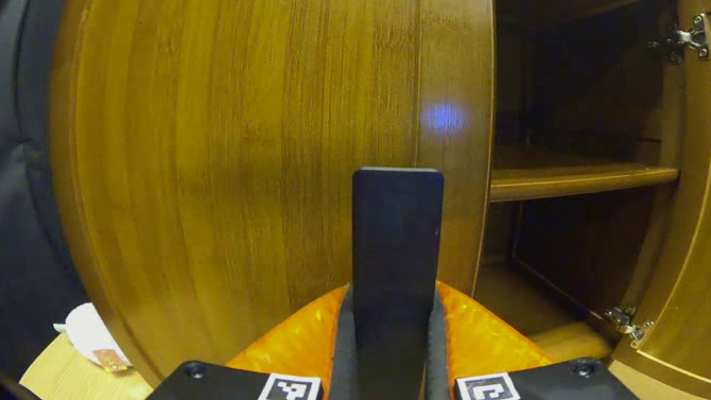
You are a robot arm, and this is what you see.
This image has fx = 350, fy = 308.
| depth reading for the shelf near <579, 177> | 22.7 cm. |
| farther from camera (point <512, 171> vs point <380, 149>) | Point <512, 171>. |
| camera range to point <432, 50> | 14.3 cm. |
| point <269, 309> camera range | 20.9 cm. |
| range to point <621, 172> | 23.5 cm. |
